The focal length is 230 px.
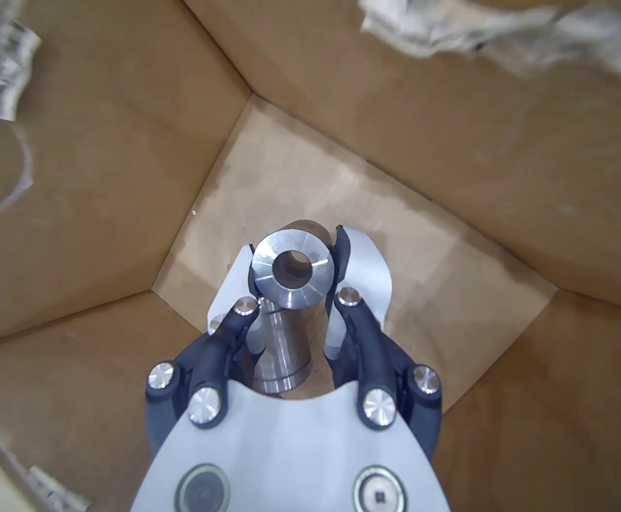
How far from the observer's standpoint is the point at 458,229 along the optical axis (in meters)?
0.166

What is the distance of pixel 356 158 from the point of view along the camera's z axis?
0.585ft

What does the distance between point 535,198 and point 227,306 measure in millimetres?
128

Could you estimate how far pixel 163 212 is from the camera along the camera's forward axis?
18.9 centimetres

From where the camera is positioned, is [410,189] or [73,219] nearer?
[73,219]

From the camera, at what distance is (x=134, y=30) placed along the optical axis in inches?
3.86

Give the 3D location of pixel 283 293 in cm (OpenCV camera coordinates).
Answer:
(-0.8, 2.0, 10.0)

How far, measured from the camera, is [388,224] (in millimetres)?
178

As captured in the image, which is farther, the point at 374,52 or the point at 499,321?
the point at 499,321

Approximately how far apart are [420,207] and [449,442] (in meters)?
0.181

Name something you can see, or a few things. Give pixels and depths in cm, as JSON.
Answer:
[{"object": "metal cylinder", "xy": [294, 272], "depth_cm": 11.2}]

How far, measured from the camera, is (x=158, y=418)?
0.203ft

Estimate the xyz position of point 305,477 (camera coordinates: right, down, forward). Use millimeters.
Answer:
(1, 51, 47)

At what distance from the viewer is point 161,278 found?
23.1 centimetres

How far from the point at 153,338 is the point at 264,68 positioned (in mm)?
218

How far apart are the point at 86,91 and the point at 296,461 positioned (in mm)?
162

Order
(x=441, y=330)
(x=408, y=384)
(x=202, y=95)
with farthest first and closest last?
(x=441, y=330) > (x=202, y=95) > (x=408, y=384)

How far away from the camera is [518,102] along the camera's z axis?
5.1cm
